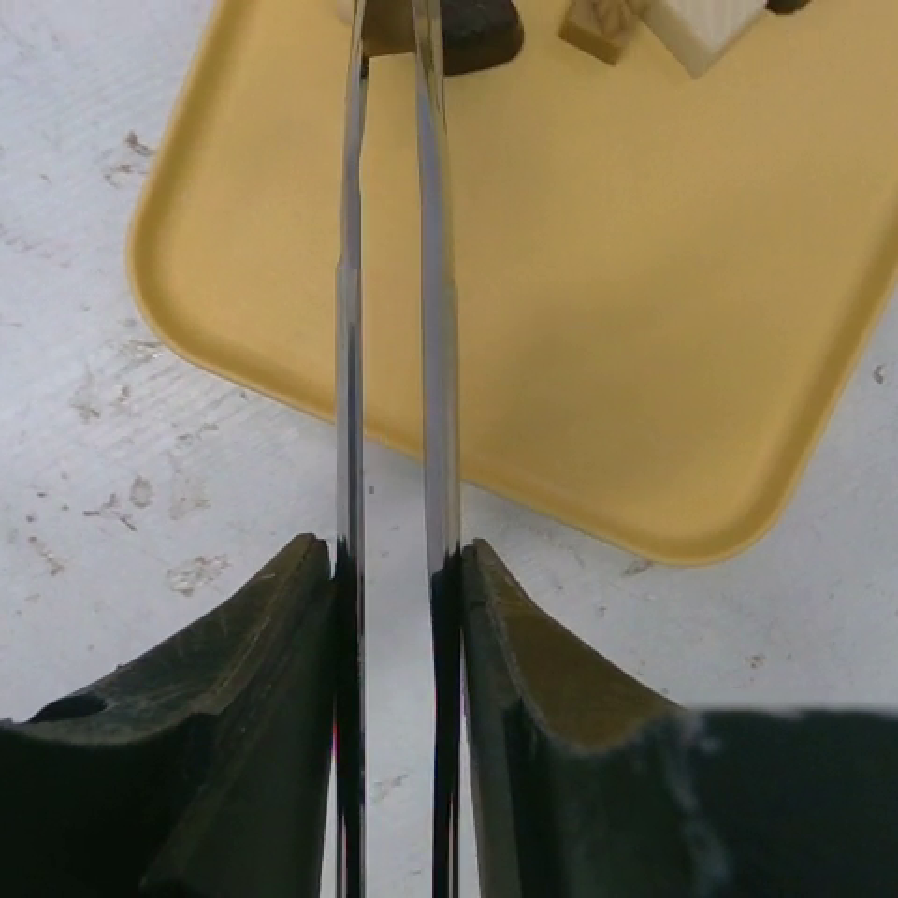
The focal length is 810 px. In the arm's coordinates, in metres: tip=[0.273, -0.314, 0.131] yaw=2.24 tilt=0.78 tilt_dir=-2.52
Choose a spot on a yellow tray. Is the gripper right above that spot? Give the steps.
Yellow tray: pixel (693, 214)
Where the gripper would land: (395, 473)
Error right in the image: about 0.094 m
Error up in the image: about 0.084 m
Image right, in the arm's axes = (cos(yaw), sin(yaw)) = (cos(2.24), sin(2.24)) = (-0.620, 0.784)
Image up, in the arm's axes = (-sin(yaw), cos(yaw)) = (-0.784, -0.620)
Move = error right * image right + error up * image up = 0.094 * (-0.620, 0.784) + 0.084 * (-0.784, -0.620) = (-0.124, 0.022) m
New position = tip + move = (0.273, -0.314) + (-0.124, 0.022) = (0.149, -0.292) m
Distance to move = sqrt((-0.124)^2 + 0.022^2) = 0.126 m
Lined up (within 0.02 m)? 0.126 >= 0.02, so no
